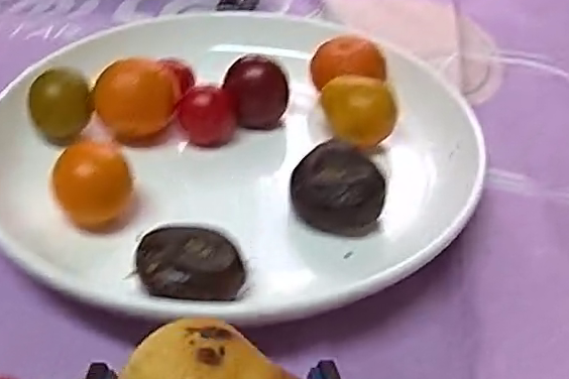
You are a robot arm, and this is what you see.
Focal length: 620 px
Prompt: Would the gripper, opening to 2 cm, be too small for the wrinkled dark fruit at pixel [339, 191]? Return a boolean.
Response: true

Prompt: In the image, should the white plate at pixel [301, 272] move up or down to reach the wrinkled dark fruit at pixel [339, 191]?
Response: up

